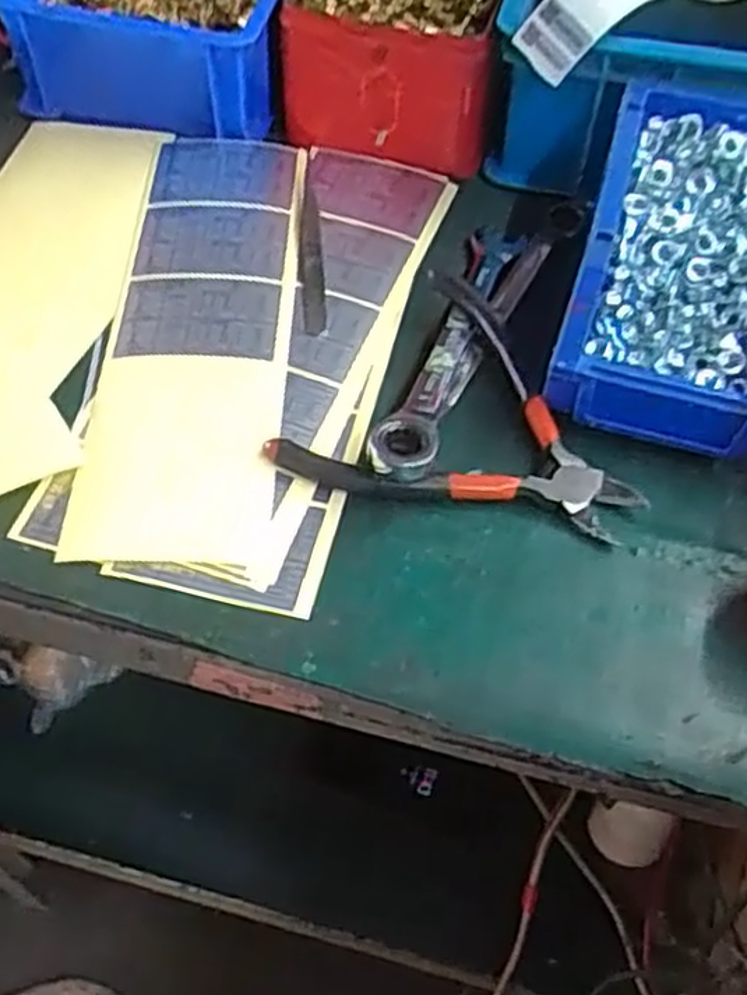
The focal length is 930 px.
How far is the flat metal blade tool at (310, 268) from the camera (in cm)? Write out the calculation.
Edge pixels: (305, 183), (316, 337)
True size across the line of sight ≈ 7.6 cm
Apparent size = √((316 − 305)² + (337 − 183)²) = 154 px
Distance from the camera = focal length × true size / apparent size = 930 × 7.6 / 154 = 45.9 cm
